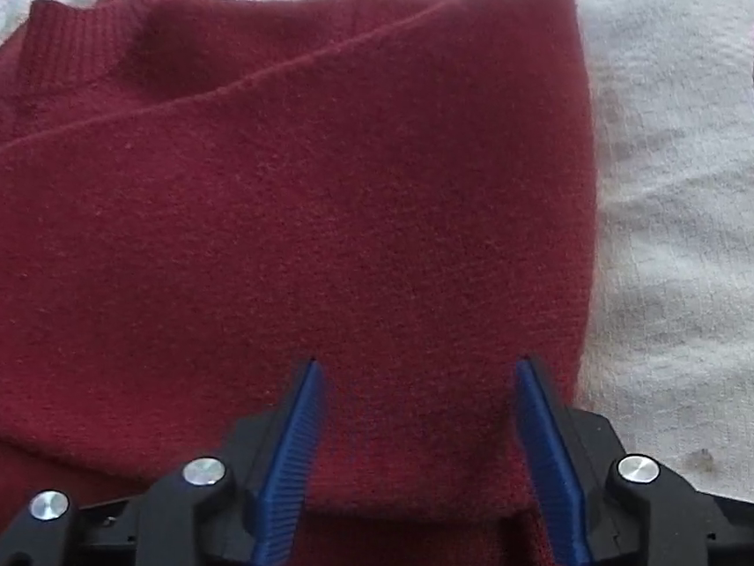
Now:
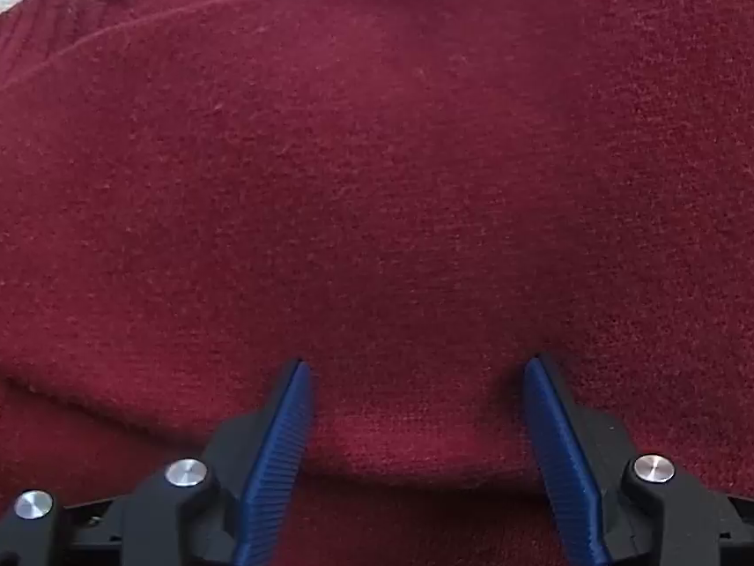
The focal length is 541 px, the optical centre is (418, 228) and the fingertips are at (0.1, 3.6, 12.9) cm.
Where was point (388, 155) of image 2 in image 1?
[210, 247]
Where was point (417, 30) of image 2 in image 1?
[238, 140]
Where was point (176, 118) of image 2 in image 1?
[70, 221]
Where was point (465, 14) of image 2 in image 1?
[273, 124]
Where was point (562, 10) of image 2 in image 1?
[345, 116]
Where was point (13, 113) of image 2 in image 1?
out of view
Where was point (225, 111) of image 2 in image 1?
[103, 216]
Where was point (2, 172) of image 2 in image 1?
out of view
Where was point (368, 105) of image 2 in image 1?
[198, 208]
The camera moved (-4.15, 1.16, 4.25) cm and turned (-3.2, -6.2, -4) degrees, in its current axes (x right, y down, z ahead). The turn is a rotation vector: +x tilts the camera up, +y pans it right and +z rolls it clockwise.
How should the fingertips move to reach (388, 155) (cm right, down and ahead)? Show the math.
In image 1: (210, 247)
Lens distortion: too large to triangulate
Depth ≈ 13.0 cm
Right of the camera = (x - centre x) × depth / focal length = (388 - 418) × 13.0 / 541 = -0.7 cm
Down from the camera = (y - centre y) × depth / focal length = (155 - 228) × 13.0 / 541 = -1.8 cm
From the fingertips = (right, down, depth) - fingertips = (-0.7, -1.8, 13.0) - (0.1, 3.6, 12.9) = (-0.8, -5.4, 0.1) cm
Is that point where the fingertips would close? no
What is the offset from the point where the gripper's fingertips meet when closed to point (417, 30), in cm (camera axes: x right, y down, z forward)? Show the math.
In image 1: (238, 140)
Lens distortion: too large to triangulate
Depth ≈ 14.9 cm
Right of the camera ≈ 0.0 cm
Down from the camera ≈ -5.7 cm
From the fingertips = (right, down, depth) - fingertips = (0.0, -5.7, 14.9) - (0.1, 3.6, 12.9) = (-0.1, -9.3, 2.0) cm
Is that point where the fingertips would close? no
